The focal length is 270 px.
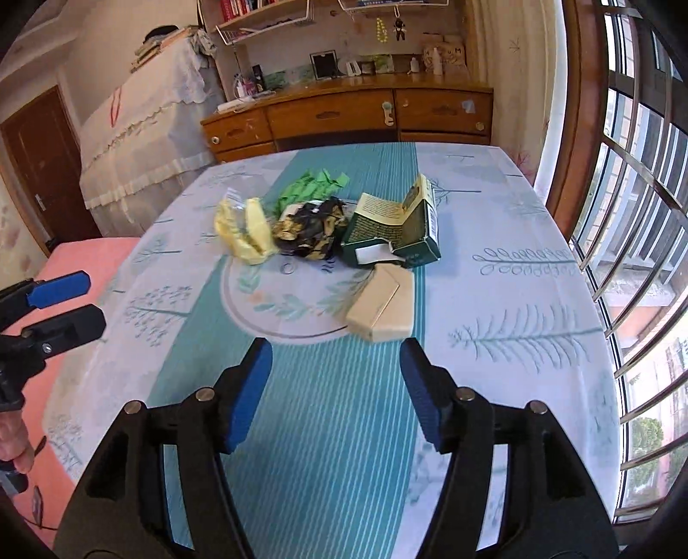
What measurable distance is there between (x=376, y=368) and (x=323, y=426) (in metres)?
0.061

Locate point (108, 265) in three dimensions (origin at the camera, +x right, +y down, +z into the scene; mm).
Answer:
(-807, -21, 687)

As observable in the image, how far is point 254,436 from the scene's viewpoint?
0.553ft

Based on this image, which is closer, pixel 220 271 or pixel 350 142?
pixel 220 271

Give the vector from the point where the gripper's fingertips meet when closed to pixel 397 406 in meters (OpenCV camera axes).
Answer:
(0.044, 0.062, 0.042)

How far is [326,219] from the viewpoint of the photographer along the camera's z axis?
253 mm

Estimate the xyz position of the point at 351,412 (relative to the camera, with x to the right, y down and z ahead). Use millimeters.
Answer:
(12, 103, 174)

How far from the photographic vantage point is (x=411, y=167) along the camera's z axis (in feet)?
1.315

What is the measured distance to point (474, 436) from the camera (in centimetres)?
5.6

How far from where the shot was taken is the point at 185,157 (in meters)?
1.094

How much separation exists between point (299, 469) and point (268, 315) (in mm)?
145

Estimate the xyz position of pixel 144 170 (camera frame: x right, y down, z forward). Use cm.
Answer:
(-109.2, -58.1, 115.0)

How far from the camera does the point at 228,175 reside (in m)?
0.522

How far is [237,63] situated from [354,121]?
2.852 feet

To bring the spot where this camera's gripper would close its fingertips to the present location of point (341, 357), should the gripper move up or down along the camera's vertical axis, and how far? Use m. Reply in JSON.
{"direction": "down", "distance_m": 0.033}

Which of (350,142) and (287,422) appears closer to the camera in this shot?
(287,422)

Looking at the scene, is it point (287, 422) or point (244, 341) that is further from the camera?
point (244, 341)

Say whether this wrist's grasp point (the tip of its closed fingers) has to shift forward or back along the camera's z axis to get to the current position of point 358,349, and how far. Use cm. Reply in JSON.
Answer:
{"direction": "forward", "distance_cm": 8.0}

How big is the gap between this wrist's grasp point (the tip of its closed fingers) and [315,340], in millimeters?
97

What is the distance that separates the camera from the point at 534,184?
52.2 centimetres

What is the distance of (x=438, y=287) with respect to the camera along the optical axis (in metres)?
0.235

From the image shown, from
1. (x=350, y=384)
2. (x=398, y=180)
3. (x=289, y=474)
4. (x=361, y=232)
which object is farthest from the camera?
(x=398, y=180)

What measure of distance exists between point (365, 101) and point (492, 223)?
78.6 centimetres

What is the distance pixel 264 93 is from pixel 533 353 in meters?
1.443

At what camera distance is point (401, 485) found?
0.129 metres

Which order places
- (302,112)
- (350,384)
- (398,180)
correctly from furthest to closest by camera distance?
(302,112) → (398,180) → (350,384)

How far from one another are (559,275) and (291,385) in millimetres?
287
